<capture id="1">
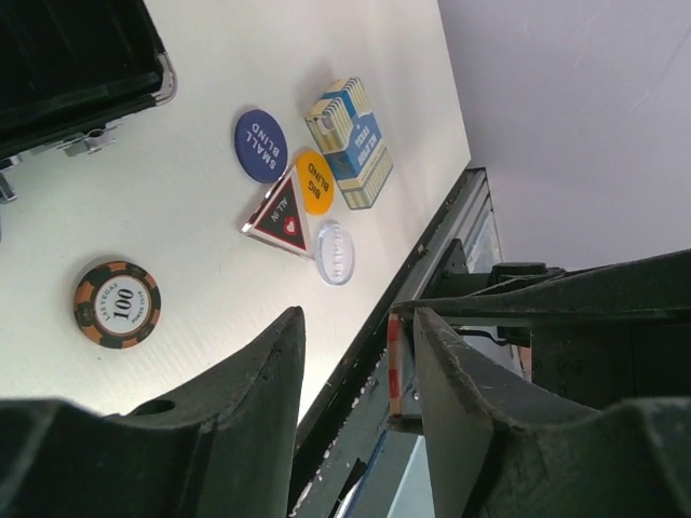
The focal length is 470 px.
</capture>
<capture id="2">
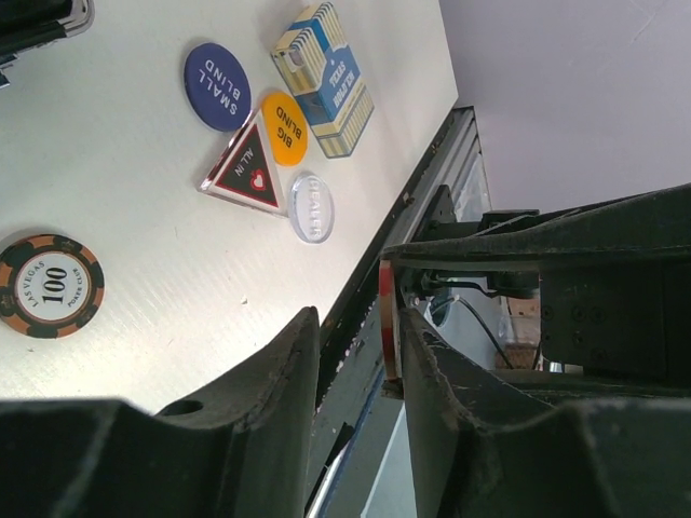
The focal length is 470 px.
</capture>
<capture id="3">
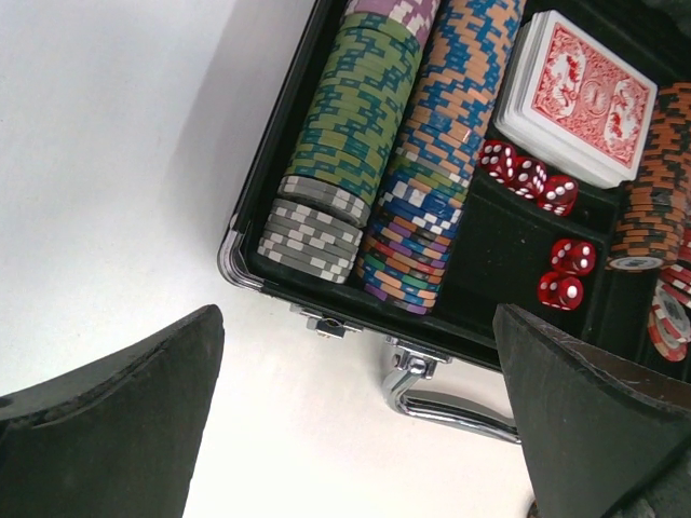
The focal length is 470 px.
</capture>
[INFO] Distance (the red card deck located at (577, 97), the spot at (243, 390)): 230 mm
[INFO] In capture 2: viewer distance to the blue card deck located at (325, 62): 328 mm
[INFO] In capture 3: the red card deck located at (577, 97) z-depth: 246 mm
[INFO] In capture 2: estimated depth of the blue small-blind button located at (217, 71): 265 mm
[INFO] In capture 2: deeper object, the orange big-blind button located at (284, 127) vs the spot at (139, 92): The orange big-blind button located at (284, 127)
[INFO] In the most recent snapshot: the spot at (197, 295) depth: 208 mm
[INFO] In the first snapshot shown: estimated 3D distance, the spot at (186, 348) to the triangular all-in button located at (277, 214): 111 mm
